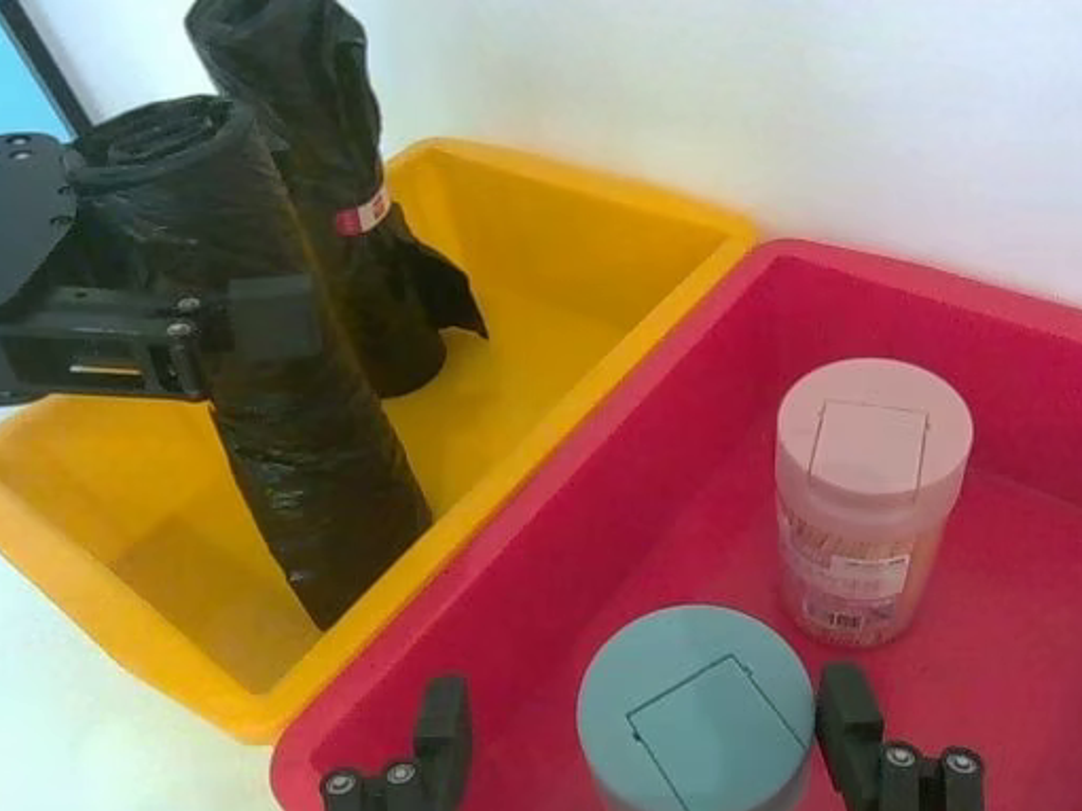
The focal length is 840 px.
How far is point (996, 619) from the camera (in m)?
0.264
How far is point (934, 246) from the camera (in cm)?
28.2
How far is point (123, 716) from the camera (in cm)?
28.7
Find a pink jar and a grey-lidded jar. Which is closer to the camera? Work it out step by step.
Pink jar: pixel (869, 498), depth ≈ 20.5 cm
Grey-lidded jar: pixel (691, 729), depth ≈ 16.9 cm
Compare the depths: 16.9 < 20.5
Closer: grey-lidded jar
